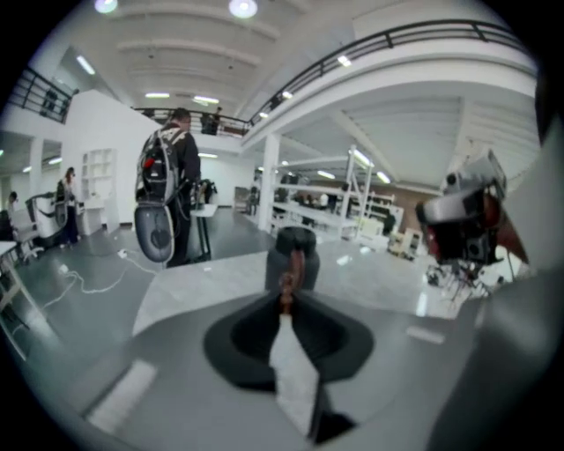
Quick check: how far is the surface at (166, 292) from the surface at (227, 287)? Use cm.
19.1 centimeters
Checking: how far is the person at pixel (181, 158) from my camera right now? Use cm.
73.6 centimeters
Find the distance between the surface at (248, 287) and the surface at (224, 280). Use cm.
8.8 centimeters
